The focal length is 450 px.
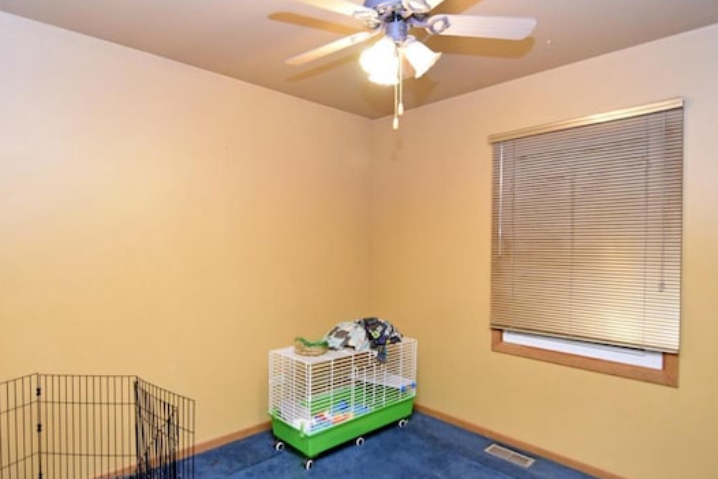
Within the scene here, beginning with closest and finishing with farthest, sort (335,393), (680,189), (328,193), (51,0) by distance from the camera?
1. (51,0)
2. (680,189)
3. (335,393)
4. (328,193)

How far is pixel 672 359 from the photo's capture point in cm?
259

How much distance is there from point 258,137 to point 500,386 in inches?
101

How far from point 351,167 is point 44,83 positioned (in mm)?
2354

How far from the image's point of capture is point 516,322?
322 cm

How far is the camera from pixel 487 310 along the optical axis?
11.1 feet

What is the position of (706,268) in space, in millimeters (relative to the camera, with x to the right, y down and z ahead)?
(1868, 157, 2505)

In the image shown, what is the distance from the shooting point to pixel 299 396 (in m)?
3.05

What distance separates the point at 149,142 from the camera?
9.24 ft

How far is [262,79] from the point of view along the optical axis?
3.25 m

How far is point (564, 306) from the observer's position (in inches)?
118

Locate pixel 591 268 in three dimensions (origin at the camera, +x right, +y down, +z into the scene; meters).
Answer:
(1.46, 0.18, 2.89)

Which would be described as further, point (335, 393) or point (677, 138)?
point (335, 393)

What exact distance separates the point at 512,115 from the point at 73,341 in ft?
10.4

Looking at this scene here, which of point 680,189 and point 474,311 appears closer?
point 680,189

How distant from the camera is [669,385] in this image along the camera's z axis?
2600 millimetres

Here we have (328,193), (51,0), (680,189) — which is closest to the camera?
(51,0)

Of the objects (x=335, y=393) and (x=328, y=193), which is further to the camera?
(x=328, y=193)

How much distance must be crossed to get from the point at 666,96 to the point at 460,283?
1.75 m

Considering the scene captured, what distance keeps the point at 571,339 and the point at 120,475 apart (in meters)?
2.95

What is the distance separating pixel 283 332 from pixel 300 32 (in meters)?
2.17

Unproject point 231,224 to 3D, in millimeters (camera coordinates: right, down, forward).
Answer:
(-919, -106, 3233)

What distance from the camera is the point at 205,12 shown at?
2314mm
